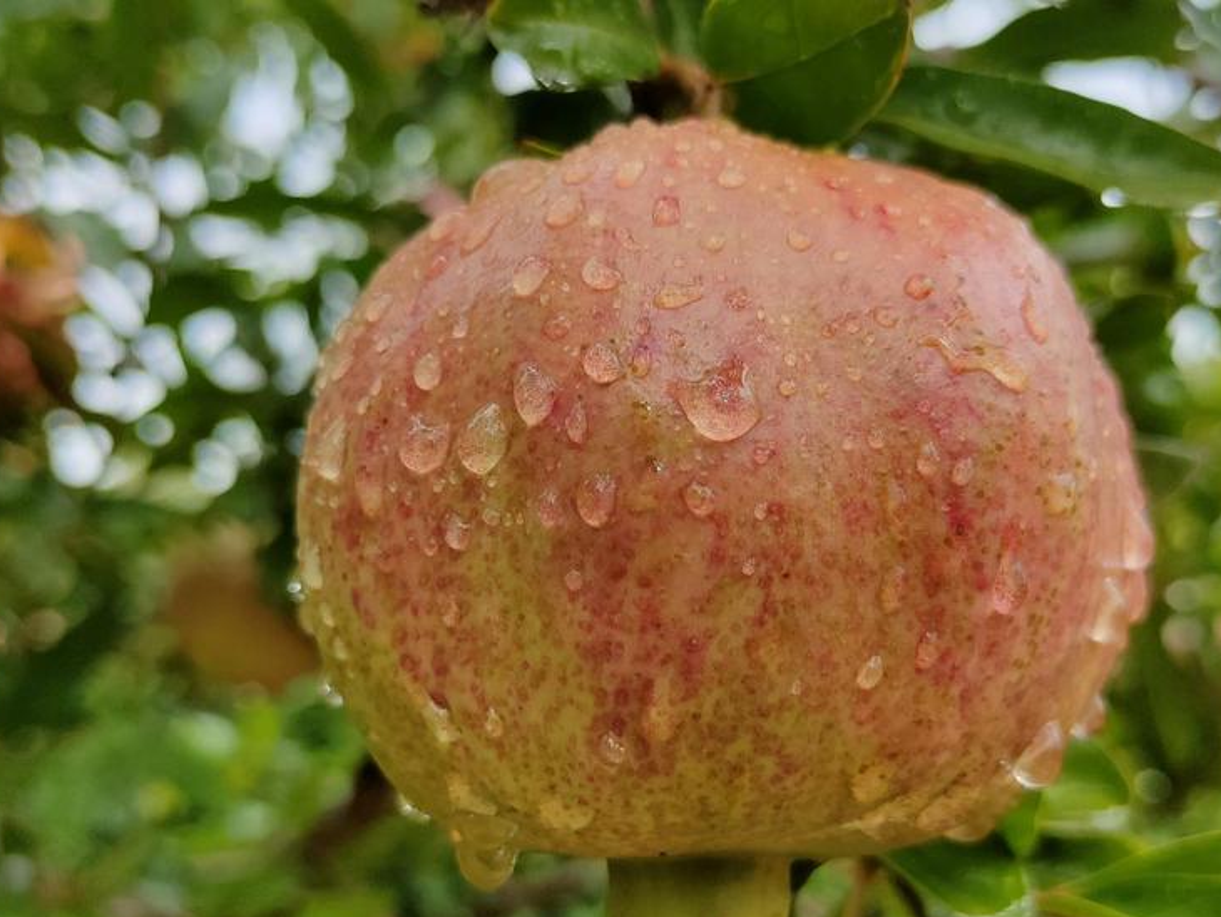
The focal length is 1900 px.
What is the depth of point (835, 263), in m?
0.176
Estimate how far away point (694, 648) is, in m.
0.169
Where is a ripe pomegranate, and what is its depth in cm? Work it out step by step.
Position in the image: (715, 531)
Edge pixels: (459, 852), (989, 201)
Apparent size = sqrt((989 - 459)^2 + (852 - 201)^2) = 839 px
Real size ≈ 7.7 cm
Depth = focal length * real size / apparent size = 1900 * 7.7 / 839 = 17.4 cm
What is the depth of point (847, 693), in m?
0.171
